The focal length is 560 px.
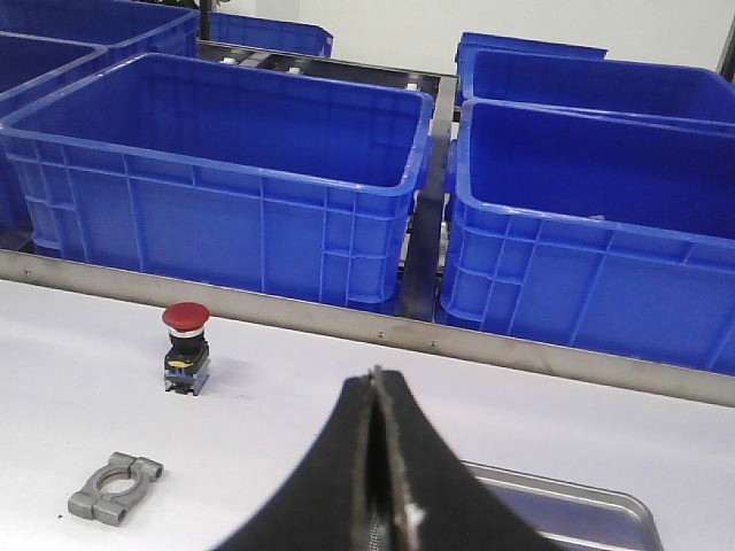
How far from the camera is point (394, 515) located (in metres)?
0.07

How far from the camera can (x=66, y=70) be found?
0.72 meters

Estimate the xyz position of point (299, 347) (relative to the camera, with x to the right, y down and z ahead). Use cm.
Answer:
(-6.7, 8.8, 58.6)

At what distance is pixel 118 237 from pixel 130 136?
0.24 metres

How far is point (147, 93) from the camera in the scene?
2.673 ft

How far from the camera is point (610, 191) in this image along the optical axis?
0.78 m

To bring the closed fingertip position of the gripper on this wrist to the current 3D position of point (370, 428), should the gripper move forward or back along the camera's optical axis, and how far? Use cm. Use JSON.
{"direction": "back", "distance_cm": 2.6}

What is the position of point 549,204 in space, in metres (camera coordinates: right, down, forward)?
(0.264, -0.082, 0.808)

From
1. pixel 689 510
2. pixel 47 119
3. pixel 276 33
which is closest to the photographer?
pixel 689 510

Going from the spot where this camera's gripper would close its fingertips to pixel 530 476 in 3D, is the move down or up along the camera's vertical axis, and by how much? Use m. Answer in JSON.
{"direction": "down", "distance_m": 0.135}

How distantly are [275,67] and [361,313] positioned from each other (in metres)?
0.99

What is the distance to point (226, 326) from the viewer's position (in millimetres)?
608

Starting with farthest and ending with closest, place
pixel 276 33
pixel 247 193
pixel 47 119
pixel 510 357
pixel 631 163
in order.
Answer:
pixel 276 33 > pixel 631 163 > pixel 47 119 > pixel 510 357 > pixel 247 193

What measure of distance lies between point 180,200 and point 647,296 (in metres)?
0.46

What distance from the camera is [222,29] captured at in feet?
6.73

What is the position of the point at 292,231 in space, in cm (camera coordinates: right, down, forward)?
(-7.2, -3.1, 56.9)

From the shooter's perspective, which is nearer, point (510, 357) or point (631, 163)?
point (510, 357)

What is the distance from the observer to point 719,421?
546 mm

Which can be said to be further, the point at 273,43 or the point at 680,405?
the point at 273,43

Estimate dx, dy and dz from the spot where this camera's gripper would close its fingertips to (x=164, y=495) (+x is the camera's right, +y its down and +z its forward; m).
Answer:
(-0.145, 0.135, 0.291)

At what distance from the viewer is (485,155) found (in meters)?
0.79

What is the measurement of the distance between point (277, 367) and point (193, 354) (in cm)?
8.9

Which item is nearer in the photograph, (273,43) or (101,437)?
(101,437)

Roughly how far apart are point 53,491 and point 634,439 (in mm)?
475

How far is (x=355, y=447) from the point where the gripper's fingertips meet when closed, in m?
0.03

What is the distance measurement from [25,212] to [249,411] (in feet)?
1.37

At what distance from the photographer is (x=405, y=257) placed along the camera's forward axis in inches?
26.83
